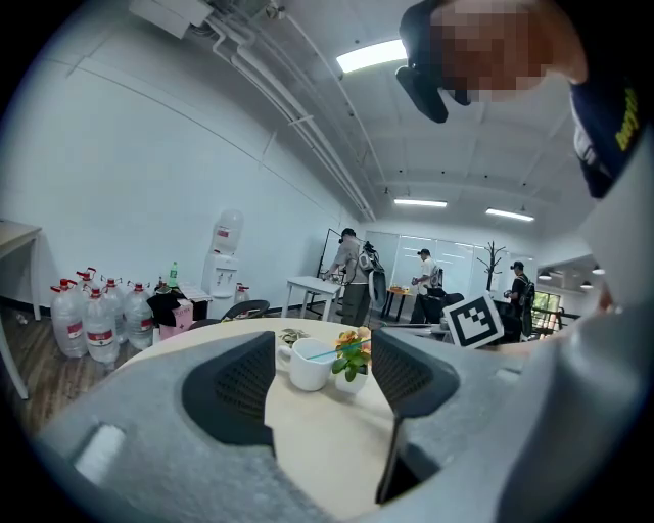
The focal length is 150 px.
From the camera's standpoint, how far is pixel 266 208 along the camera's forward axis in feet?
6.648

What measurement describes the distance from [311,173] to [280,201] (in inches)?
37.60

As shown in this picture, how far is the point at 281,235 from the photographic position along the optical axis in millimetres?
2375

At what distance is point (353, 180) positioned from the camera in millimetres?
2862

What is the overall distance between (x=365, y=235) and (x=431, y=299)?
355.9cm

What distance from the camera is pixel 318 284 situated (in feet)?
6.394

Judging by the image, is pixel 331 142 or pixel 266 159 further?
pixel 331 142

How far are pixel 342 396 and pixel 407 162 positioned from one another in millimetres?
4222

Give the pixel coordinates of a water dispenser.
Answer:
[223, 256]

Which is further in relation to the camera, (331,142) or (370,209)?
(370,209)

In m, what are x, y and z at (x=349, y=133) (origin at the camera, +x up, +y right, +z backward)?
(2.551, 0.453, -2.573)

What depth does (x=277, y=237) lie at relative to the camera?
7.570 ft

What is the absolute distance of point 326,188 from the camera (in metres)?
3.162

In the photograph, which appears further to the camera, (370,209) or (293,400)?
(370,209)

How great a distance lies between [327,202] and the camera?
3303mm

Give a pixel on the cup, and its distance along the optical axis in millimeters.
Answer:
(305, 367), 278 millimeters

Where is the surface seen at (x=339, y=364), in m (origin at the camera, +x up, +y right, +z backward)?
(-0.218, 0.026, -0.286)

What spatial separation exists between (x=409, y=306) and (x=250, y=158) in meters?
4.737

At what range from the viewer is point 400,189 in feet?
13.323
